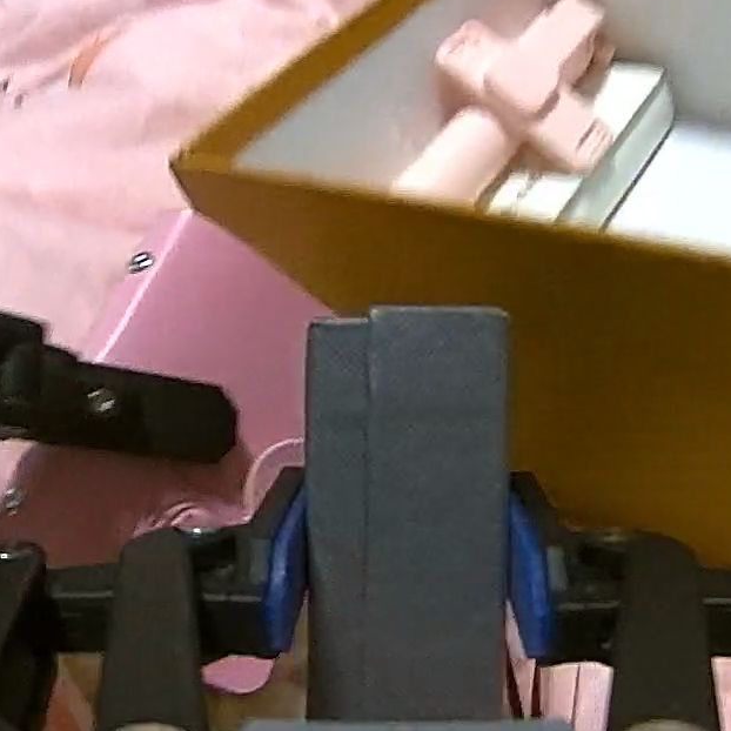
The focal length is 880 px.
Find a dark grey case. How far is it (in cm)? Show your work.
Pixel: (409, 481)
Endpoints: (308, 514), (507, 514)
Size in pixels = 507 − 308 = 199 px
Real size ≈ 2.8 cm
Distance = focal length × real size ÷ size in pixels = 880 × 2.8 ÷ 199 = 12.4 cm
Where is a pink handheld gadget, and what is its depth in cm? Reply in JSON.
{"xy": [527, 81], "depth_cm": 32.3}
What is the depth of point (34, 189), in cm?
32.7
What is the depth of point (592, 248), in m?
0.169
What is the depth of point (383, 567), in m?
0.119
